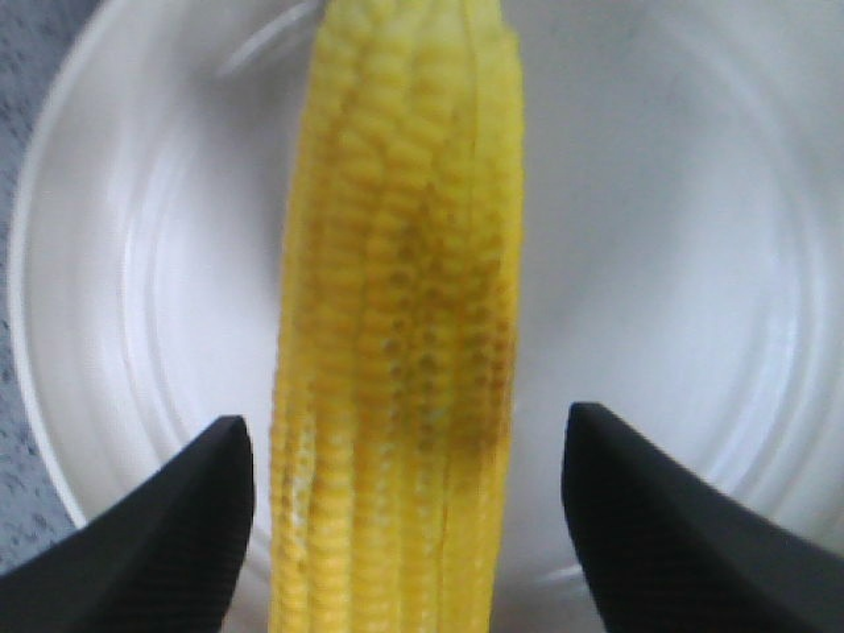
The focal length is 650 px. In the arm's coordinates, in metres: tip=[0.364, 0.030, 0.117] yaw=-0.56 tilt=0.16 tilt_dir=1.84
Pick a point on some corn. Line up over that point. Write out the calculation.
Corn: at (402, 236)
Going straight down, the gripper lands at: (408, 451)
Error right in the picture: about -0.002 m
Error up in the picture: about 0.040 m
Picture right, in the arm's axes = (cos(yaw), sin(yaw)) = (cos(-0.56), sin(-0.56)) = (0.847, -0.531)
Picture up, in the arm's axes = (-sin(yaw), cos(yaw)) = (0.531, 0.847)
Move = error right * picture right + error up * picture up = -0.002 * (0.847, -0.531) + 0.040 * (0.531, 0.847) = (0.020, 0.035) m
Goal = tip + move = (0.364, 0.030) + (0.020, 0.035) = (0.384, 0.065) m
Length of the move = sqrt(0.020^2 + 0.035^2) = 0.040 m
Lined up before moving (within 0.02 m)? 0.040 >= 0.02, so no
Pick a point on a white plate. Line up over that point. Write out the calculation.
White plate: at (683, 267)
Going straight down, the gripper lands at: (408, 451)
Error right in the picture: about 0.059 m
Error up in the picture: about 0.026 m
Picture right, in the arm's axes = (cos(yaw), sin(yaw)) = (cos(-0.56), sin(-0.56)) = (0.847, -0.531)
Picture up, in the arm's axes = (-sin(yaw), cos(yaw)) = (0.531, 0.847)
Move = error right * picture right + error up * picture up = 0.059 * (0.847, -0.531) + 0.026 * (0.531, 0.847) = (0.064, -0.009) m
Goal = tip + move = (0.364, 0.030) + (0.064, -0.009) = (0.428, 0.021) m
Length of the move = sqrt(0.064^2 + (-0.009)^2) = 0.065 m
Lined up before moving (within 0.02 m)? 0.065 >= 0.02, so no
